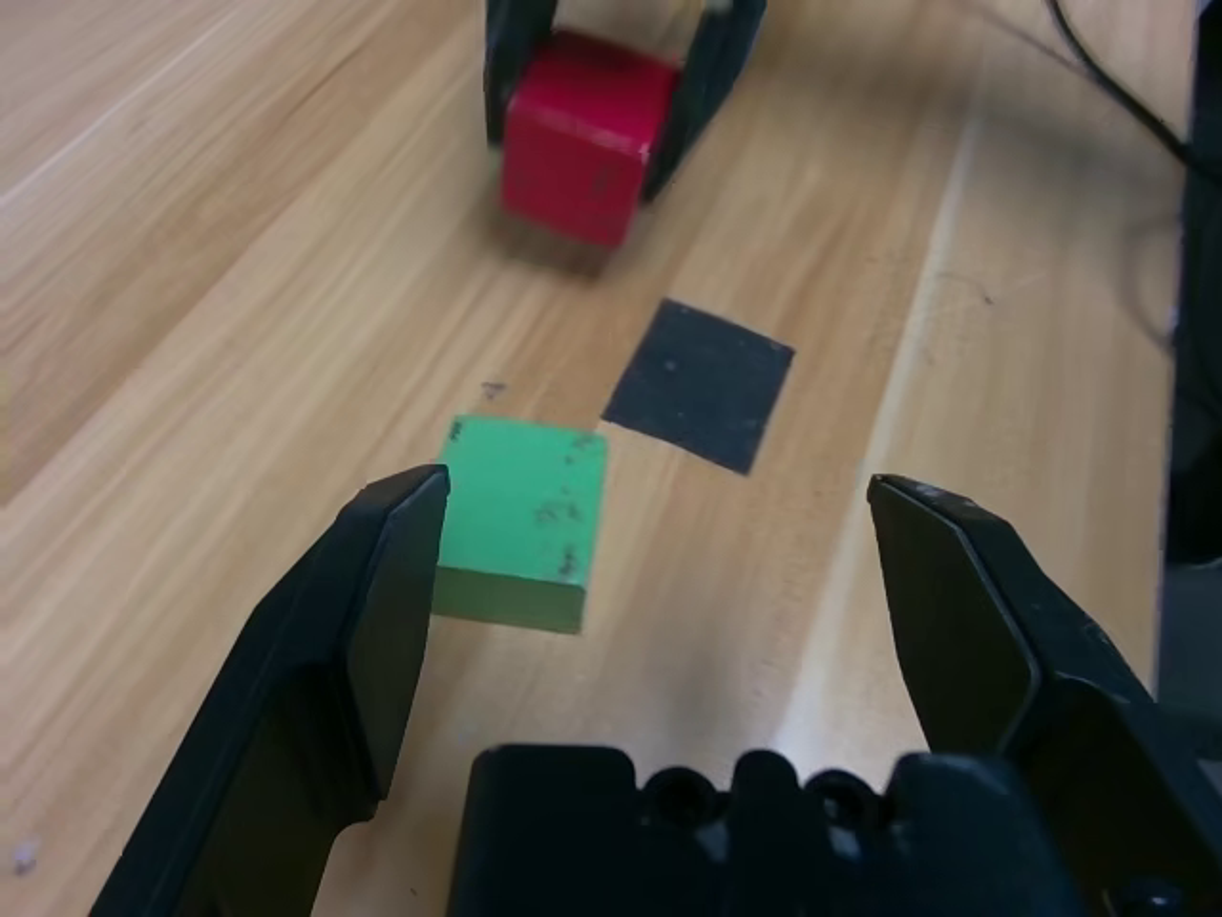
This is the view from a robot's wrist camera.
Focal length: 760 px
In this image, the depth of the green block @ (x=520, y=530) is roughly 17 centimetres.
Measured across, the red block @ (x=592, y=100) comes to 4 centimetres.
